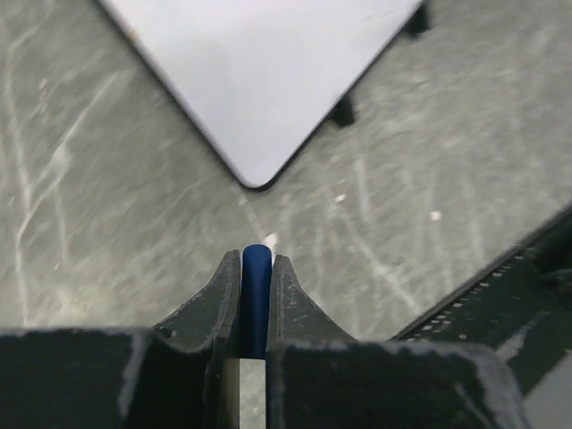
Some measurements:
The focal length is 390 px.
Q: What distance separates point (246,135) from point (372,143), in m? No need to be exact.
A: A string stretched from point (246,135) to point (372,143) would measure 0.15 meters.
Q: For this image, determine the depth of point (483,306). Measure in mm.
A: The estimated depth of point (483,306) from the camera is 386 millimeters.
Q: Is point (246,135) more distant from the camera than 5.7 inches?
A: Yes.
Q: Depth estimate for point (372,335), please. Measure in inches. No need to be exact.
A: The range from the camera to point (372,335) is 14 inches.
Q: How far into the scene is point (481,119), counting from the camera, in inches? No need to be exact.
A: Relative to the camera, point (481,119) sits at a depth of 17 inches.
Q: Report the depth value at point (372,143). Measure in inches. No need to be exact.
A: Relative to the camera, point (372,143) sits at a depth of 15 inches.
